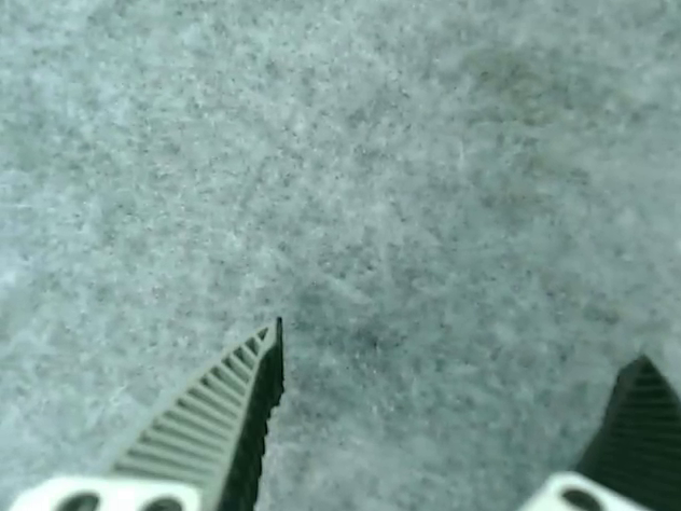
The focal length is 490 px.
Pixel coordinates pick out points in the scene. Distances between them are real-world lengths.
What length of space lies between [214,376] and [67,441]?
0.060 m

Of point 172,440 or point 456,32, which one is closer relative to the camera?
point 172,440

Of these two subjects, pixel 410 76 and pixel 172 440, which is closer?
pixel 172 440

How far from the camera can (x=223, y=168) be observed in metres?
0.133

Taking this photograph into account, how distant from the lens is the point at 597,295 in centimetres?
13.8

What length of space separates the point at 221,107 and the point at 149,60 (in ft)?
0.075

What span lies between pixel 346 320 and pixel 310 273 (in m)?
0.016

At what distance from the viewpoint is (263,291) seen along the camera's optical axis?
133 millimetres

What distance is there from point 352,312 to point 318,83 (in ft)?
0.208

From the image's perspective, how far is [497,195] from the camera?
13.6 cm

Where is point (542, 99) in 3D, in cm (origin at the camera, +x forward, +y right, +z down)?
(13.8, 5.7, -4.4)

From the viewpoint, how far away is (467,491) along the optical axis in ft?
0.442

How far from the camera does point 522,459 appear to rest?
5.34 inches

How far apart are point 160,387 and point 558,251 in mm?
116

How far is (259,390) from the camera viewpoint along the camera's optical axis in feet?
0.330

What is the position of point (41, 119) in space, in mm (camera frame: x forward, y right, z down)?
(131, -80, -37)

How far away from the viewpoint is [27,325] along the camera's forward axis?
0.425 ft

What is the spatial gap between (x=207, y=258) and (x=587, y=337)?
0.108m

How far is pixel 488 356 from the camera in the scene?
0.445 ft

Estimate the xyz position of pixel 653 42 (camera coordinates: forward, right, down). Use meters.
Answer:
(0.140, 0.090, -0.061)
